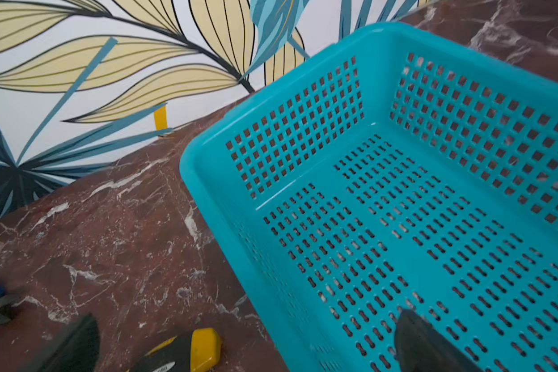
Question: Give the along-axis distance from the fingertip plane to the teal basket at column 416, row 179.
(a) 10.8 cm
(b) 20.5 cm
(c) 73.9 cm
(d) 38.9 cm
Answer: (b)

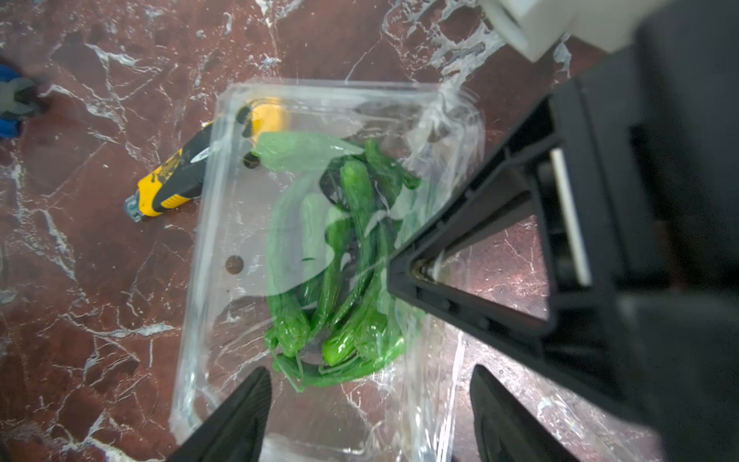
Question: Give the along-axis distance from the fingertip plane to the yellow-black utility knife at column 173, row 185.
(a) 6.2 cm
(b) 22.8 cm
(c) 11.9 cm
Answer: (c)

